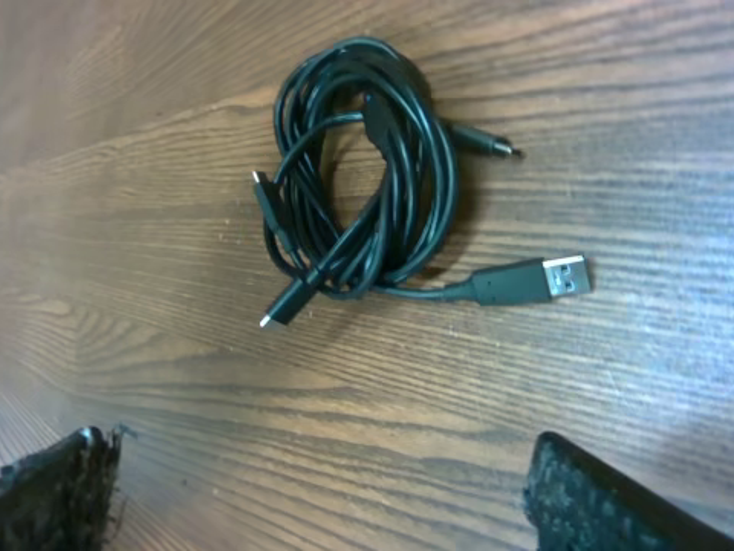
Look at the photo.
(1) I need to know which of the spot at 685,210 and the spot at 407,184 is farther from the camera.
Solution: the spot at 407,184
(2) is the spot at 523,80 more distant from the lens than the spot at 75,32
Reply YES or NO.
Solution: NO
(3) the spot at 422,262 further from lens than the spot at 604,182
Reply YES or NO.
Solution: YES
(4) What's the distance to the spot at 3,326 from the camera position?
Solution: 59.7 centimetres
